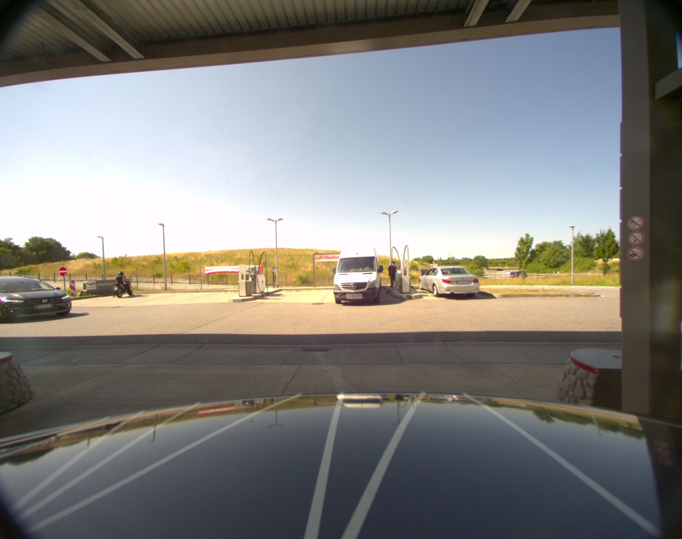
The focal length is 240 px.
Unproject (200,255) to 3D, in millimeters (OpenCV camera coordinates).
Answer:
(-28324, -3322, 47698)

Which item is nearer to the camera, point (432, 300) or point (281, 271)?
point (432, 300)

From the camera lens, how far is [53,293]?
9.72m

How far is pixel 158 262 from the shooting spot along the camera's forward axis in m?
46.3

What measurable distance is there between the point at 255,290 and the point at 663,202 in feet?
45.5

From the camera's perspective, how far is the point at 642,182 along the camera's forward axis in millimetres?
1627

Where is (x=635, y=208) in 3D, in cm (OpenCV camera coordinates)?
(205, -44, 167)

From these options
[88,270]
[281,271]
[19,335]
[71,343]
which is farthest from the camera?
[88,270]

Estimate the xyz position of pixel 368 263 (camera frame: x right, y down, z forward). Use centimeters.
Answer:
(130, -43, 1194)

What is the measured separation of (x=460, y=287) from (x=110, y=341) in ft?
39.4

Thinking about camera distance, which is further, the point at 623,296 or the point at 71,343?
the point at 71,343

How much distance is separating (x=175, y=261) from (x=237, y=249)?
17.6 m

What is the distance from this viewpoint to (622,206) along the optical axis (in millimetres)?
1715

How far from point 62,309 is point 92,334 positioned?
172 inches

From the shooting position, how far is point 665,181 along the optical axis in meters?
1.55

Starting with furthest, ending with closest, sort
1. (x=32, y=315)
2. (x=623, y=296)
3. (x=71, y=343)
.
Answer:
1. (x=32, y=315)
2. (x=71, y=343)
3. (x=623, y=296)

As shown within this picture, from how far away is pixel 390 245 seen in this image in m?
16.9

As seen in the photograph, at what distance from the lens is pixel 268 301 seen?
1265 cm

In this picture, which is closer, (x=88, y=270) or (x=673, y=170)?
(x=673, y=170)

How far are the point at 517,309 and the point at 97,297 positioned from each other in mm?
23530

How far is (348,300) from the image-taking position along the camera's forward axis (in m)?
9.82

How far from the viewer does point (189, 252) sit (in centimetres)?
5427

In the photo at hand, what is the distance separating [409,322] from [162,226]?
19505 mm
